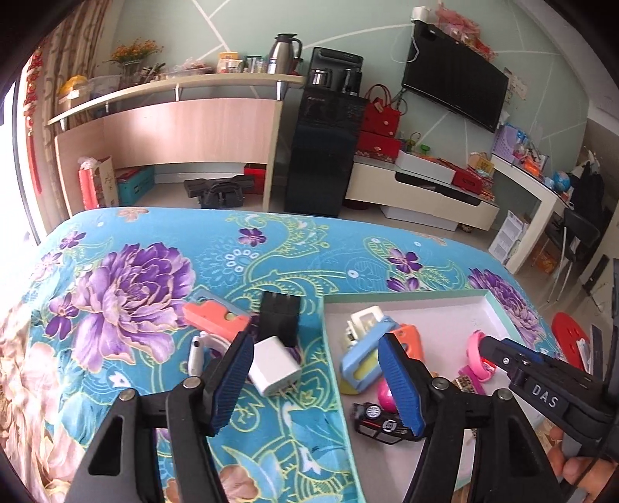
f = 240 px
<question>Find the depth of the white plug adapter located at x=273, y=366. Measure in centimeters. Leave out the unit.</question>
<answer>19.1</answer>
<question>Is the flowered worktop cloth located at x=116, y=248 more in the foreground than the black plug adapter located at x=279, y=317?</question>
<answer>No</answer>
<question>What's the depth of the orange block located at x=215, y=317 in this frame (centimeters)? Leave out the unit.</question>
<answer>22.0</answer>
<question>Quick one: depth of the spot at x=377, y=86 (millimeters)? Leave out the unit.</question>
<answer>1110</answer>
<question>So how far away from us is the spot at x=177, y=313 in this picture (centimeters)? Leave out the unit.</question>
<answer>22.9</answer>
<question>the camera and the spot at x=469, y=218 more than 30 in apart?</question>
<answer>Yes</answer>
